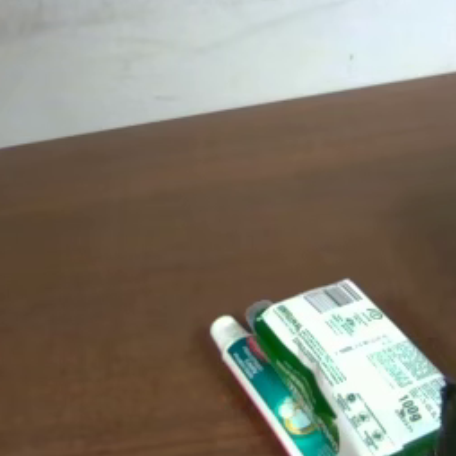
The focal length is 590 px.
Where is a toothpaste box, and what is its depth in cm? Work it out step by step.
Pixel: (361, 377)
Edge pixels: (310, 412), (409, 343)
Span in the image = √((409 − 310)² + (412 − 343)²) = 121 px
Real span ≈ 5.3 cm
Distance from the camera = focal length × real span ÷ span in the image = 590 × 5.3 ÷ 121 = 25.8 cm
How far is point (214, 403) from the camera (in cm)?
30.2
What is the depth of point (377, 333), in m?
0.260
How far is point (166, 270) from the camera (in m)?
0.406
